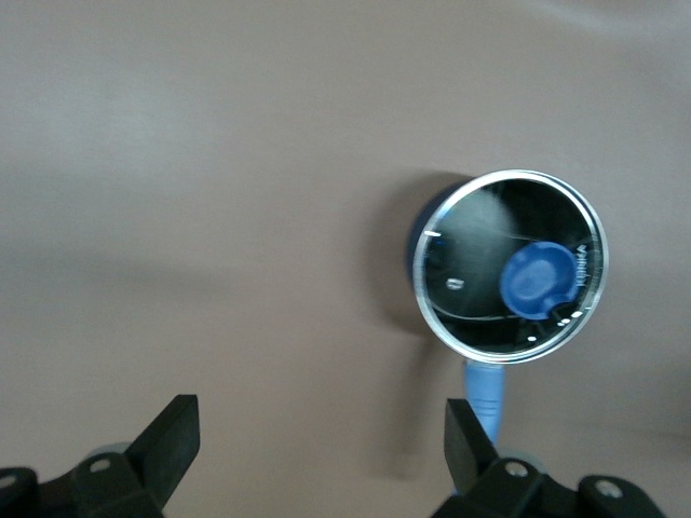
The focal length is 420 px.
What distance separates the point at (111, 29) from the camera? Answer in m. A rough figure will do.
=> 0.39
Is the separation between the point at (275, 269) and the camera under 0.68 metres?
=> yes
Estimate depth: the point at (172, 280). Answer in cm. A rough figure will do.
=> 43
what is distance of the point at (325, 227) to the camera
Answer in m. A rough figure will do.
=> 0.43
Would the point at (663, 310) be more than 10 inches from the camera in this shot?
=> yes
